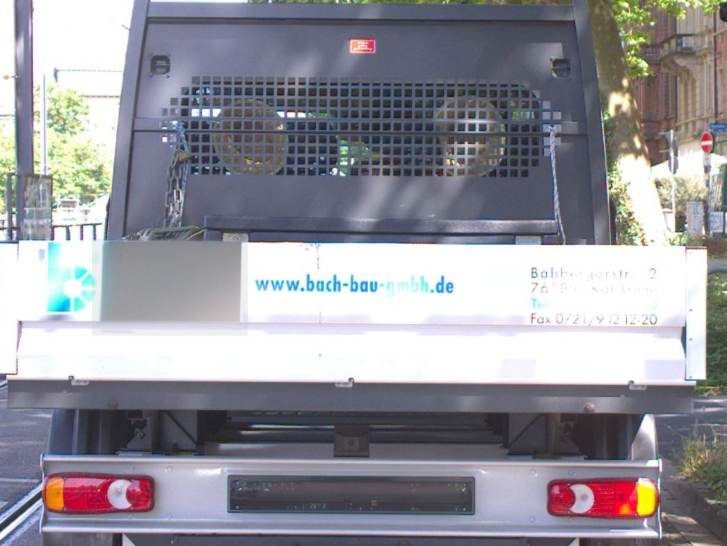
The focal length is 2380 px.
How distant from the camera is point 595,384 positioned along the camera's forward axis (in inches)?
267

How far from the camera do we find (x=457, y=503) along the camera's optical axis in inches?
286

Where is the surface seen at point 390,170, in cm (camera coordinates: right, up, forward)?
(10, 39, 917)

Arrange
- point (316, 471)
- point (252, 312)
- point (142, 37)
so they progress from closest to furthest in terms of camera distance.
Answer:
1. point (252, 312)
2. point (316, 471)
3. point (142, 37)

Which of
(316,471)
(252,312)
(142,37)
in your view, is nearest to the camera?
(252,312)

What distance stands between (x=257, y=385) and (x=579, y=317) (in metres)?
0.94

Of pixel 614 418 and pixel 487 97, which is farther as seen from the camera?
pixel 487 97

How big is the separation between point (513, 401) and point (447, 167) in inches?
102

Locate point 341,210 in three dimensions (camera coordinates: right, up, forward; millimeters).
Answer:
(-87, 240, 9248)

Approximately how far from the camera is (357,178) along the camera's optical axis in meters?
9.21

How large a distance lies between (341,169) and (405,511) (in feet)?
7.19

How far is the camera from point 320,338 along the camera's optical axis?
22.4 ft

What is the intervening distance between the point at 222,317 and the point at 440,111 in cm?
250

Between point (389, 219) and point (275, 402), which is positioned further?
point (389, 219)

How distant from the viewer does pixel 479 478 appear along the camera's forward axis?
802 cm

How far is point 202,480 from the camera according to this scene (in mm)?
7227

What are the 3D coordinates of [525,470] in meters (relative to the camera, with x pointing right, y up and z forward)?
(0.53, -0.64, 7.84)

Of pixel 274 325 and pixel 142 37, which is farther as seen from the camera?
pixel 142 37

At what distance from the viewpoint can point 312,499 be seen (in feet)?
24.0

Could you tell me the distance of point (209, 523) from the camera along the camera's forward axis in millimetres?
7286

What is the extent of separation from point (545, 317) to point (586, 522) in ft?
2.55

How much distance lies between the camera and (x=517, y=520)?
7.27 meters

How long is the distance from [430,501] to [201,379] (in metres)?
0.92
